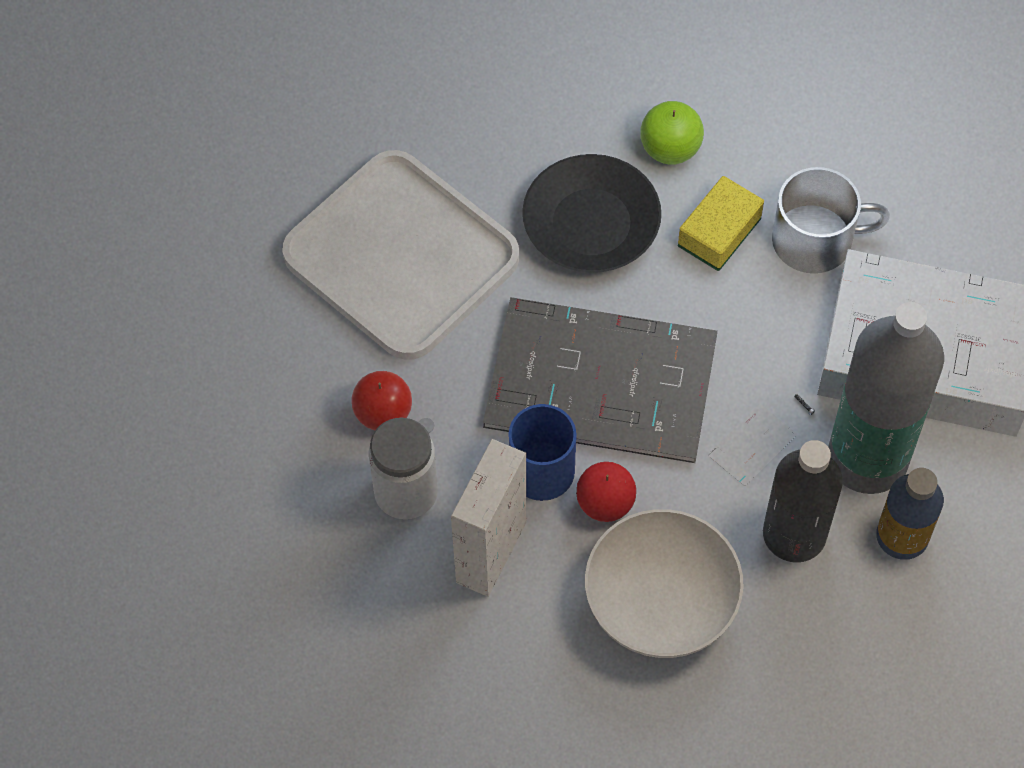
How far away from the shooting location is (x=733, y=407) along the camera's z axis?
2.442m

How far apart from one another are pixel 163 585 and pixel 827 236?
807mm

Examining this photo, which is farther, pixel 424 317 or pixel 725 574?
pixel 424 317

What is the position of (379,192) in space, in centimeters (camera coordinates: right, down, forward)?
(-15.2, -21.9, 256.9)

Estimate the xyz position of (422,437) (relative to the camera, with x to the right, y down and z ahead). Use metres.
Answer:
(-0.092, 0.055, 2.297)

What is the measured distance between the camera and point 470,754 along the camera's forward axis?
2264 mm

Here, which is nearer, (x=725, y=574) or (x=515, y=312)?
(x=725, y=574)

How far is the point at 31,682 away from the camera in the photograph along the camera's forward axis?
2303mm

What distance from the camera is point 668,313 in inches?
98.29

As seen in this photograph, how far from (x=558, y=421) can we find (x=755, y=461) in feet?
0.729

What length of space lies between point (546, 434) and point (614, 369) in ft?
0.373

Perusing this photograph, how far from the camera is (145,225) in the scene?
2.555 m

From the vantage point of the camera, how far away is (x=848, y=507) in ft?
7.828

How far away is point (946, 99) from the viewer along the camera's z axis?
262.6 cm

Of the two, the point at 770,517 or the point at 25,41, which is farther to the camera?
the point at 25,41

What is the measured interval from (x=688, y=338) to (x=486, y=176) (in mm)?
314

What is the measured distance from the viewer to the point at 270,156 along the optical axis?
2.597 metres
